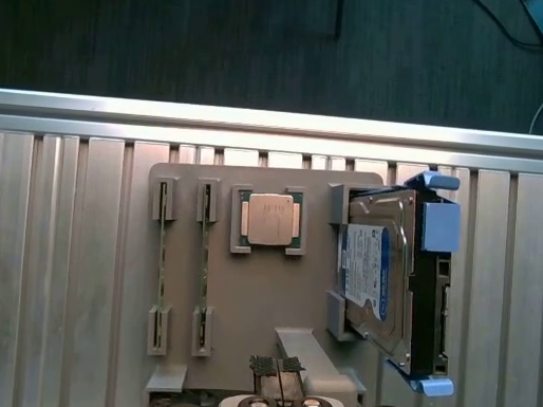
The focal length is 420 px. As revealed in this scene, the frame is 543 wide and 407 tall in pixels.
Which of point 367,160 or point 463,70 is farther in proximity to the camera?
point 463,70

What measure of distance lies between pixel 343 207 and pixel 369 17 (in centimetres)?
115.0

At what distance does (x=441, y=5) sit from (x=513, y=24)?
252 mm

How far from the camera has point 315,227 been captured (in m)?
0.374

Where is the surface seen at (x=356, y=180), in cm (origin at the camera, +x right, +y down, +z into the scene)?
(7.7, -2.1, 38.0)

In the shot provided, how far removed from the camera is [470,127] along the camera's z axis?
1.317 meters

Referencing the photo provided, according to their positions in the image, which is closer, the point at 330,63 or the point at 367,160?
the point at 367,160

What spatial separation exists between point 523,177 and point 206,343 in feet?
1.093

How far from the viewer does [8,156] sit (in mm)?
357

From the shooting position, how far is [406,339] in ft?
0.756

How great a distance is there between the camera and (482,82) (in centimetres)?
133.3

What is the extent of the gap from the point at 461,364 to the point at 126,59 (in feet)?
3.813

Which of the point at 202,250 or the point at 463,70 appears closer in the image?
the point at 202,250

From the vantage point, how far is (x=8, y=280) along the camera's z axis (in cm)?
35.3

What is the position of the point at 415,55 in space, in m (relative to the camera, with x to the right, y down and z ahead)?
(0.449, -0.461, 1.312)

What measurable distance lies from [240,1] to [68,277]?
1.125m

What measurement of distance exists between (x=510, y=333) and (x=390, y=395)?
0.130 metres

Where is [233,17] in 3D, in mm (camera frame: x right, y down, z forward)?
(-113, -559, 1249)

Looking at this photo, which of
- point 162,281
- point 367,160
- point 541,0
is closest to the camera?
point 162,281

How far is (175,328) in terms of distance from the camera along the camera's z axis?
0.356 m

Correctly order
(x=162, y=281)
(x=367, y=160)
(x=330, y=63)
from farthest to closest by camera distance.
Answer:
(x=330, y=63), (x=367, y=160), (x=162, y=281)

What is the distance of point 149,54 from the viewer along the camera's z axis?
1.213m

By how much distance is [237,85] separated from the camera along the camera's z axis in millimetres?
1237
